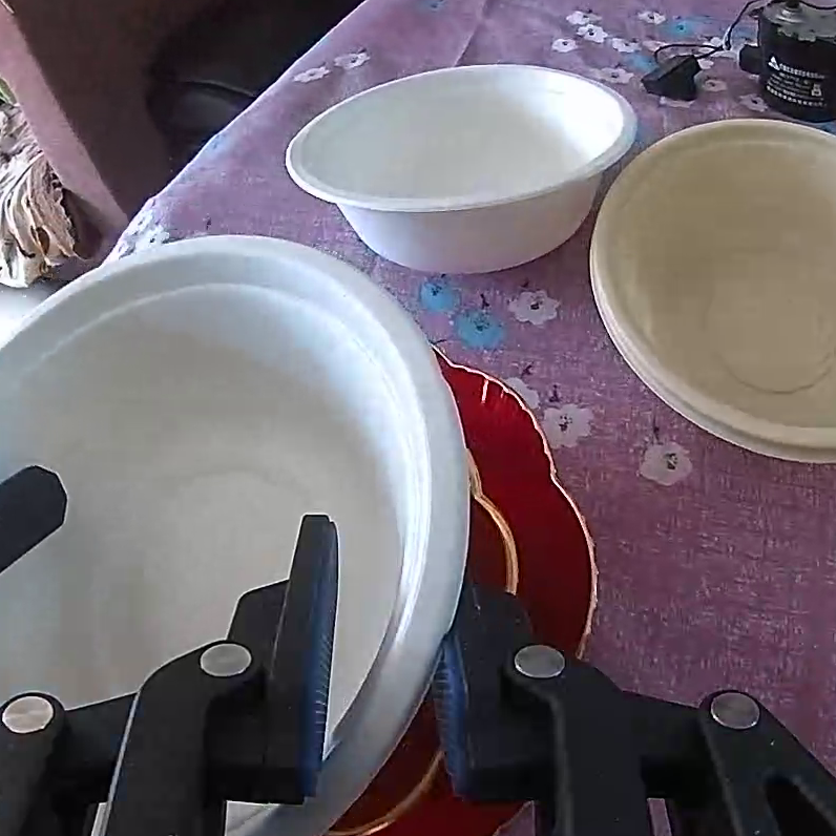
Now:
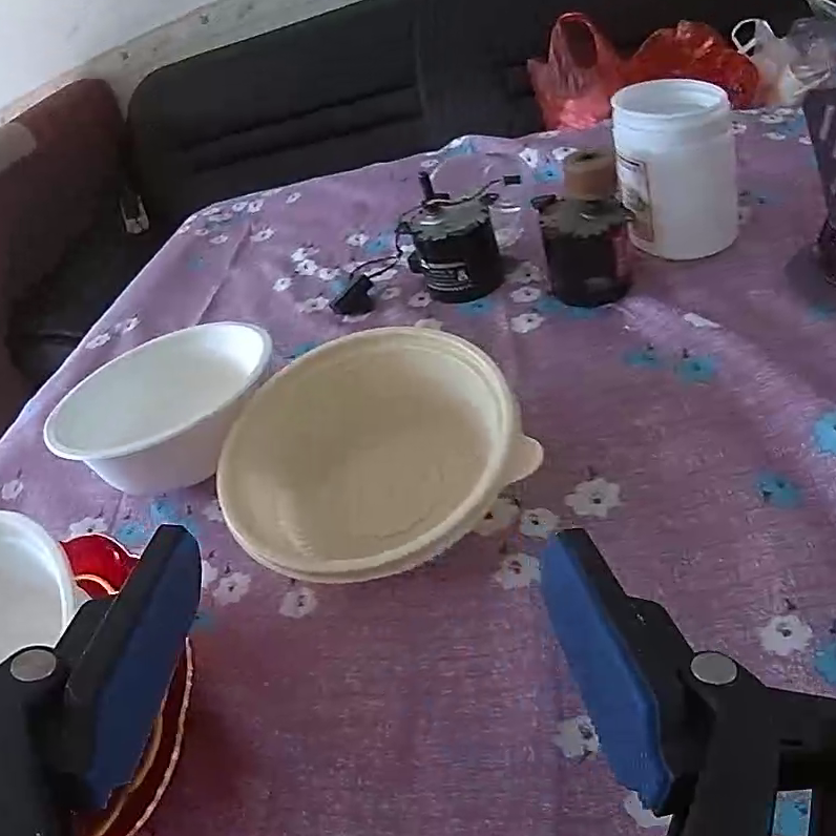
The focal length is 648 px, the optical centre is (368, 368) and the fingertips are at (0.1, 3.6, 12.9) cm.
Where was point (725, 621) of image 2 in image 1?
out of view
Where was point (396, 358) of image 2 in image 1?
[808, 164]
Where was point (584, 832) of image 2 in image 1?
out of view
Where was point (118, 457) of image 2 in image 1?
[407, 213]
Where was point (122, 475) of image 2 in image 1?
[398, 238]
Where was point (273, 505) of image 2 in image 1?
[644, 315]
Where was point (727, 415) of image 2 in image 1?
out of view
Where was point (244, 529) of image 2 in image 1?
[641, 344]
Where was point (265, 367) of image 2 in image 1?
[636, 130]
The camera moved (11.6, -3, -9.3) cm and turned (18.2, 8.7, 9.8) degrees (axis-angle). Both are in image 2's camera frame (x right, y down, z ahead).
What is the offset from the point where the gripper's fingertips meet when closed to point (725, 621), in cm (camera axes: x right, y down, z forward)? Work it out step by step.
Same point in image 1: out of view, so can't triangulate
Estimated depth ≈ 21.7 cm
Right of the camera ≈ 14.3 cm
Down from the camera ≈ 10.1 cm
Offset = (right, down, depth) - fingertips = (14.3, 10.1, 21.7) - (0.1, 3.6, 12.9) = (14.2, 6.5, 8.8) cm
Between the fingers? no
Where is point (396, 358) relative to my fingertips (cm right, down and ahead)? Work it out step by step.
Same point in image 1: (808, 164)
Lens distortion: too large to triangulate
Estimated depth ≈ 34.1 cm
Right of the camera = (x - centre x) * depth / focal length = (396 - 368) * 34.1 / 648 = 1.5 cm
Down from the camera = (y - centre y) * depth / focal length = (358 - 368) * 34.1 / 648 = -0.5 cm
Offset = (right, down, depth) - fingertips = (1.5, -0.5, 34.1) - (0.1, 3.6, 12.9) = (1.4, -4.1, 21.2) cm
Between the fingers? no
